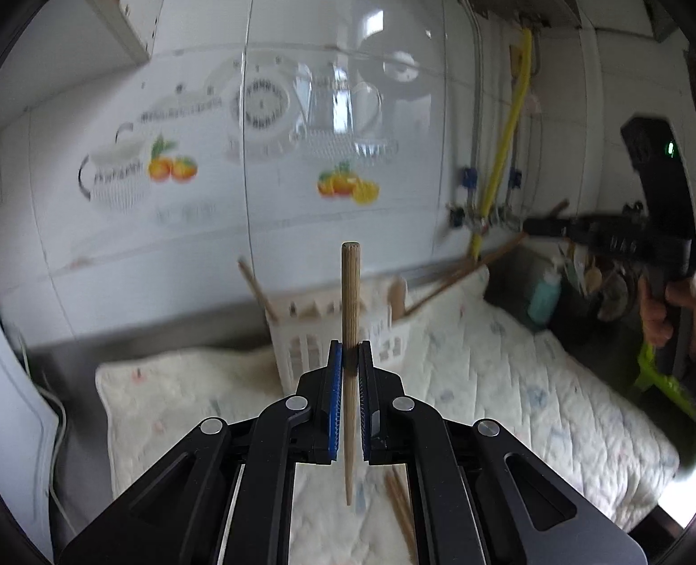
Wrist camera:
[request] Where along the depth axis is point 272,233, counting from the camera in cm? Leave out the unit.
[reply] 36
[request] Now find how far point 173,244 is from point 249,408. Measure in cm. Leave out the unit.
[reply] 25
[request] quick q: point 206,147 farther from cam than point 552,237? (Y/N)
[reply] Y
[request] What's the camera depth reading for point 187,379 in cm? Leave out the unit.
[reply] 34
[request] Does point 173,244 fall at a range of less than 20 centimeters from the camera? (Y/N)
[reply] N
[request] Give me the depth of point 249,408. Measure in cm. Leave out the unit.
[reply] 34
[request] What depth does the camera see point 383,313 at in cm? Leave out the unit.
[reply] 34
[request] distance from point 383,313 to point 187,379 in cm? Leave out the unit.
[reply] 30
